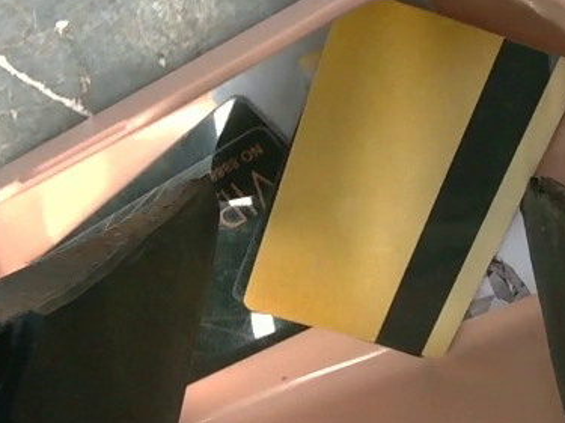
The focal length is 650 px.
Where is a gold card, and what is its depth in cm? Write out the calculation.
Position in the image: (439, 101)
Endpoints: (292, 144), (511, 217)
Size in the image = √((511 - 292)² + (217 - 144)²) = 231 px
True size ≈ 5.2 cm
Distance from the camera = focal length · true size / size in the image = 650 · 5.2 / 231 = 14.6 cm
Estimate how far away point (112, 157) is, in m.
0.164
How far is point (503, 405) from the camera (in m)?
0.150
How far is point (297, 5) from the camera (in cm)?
14.0
